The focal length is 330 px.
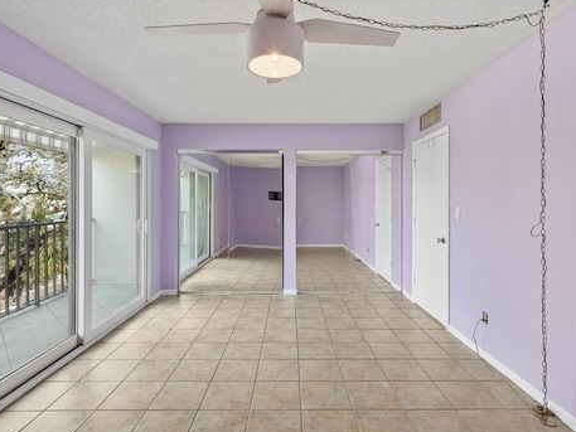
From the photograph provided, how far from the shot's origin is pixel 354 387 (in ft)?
7.73

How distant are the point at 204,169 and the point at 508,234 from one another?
5139mm

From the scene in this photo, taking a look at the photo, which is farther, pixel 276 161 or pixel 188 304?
pixel 276 161

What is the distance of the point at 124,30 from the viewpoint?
6.91 ft

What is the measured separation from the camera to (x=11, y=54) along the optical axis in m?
2.12

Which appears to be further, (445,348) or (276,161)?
(276,161)

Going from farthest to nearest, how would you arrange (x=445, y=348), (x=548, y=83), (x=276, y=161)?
(x=276, y=161)
(x=445, y=348)
(x=548, y=83)

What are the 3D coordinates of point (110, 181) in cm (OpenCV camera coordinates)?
(-216, -42, 395)

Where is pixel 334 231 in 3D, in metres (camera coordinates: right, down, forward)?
(1.20, 0.37, 8.33)

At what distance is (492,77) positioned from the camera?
8.57ft

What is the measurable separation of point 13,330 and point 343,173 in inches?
265

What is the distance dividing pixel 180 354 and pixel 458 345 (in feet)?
8.21

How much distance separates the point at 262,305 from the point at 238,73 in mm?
2752

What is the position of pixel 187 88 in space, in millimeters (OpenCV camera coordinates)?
(-998, -1268, 3182)

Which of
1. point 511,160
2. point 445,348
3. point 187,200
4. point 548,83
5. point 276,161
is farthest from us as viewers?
point 276,161

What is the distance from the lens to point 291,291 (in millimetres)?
4638

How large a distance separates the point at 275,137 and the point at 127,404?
346 centimetres

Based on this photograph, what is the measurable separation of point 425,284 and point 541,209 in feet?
6.67

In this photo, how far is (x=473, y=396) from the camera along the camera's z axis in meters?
2.26

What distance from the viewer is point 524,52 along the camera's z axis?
2.24 metres

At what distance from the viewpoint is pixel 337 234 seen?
27.3 feet

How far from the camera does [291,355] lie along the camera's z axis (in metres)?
2.83

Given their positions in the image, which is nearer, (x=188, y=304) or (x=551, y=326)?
(x=551, y=326)
